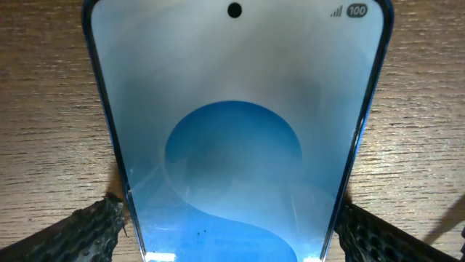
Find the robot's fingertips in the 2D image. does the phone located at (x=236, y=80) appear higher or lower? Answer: higher
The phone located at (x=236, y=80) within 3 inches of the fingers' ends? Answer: yes
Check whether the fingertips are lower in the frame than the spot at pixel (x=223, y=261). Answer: no
